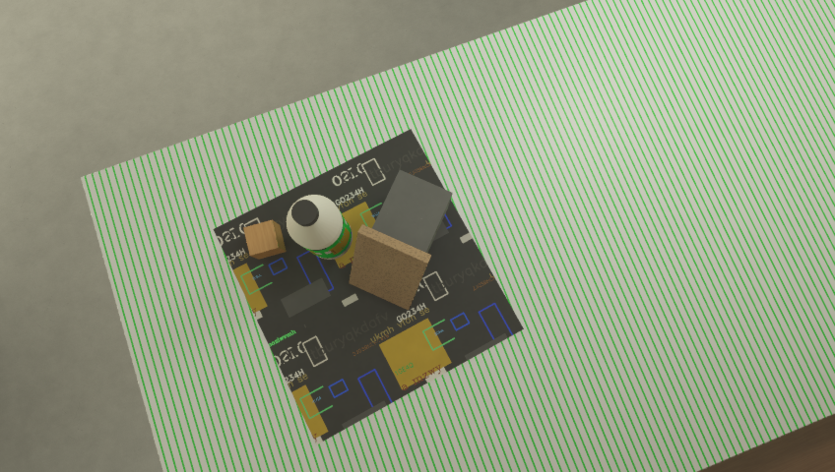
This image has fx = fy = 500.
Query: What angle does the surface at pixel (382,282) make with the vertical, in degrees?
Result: 28 degrees
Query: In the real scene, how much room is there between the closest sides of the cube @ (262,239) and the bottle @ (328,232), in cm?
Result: 3.4 centimetres
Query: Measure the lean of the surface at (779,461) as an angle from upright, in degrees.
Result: 0 degrees
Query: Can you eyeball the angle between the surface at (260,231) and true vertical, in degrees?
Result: 90 degrees
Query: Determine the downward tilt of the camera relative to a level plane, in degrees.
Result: 81 degrees
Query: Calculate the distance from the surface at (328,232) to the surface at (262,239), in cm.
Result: 14.6 centimetres
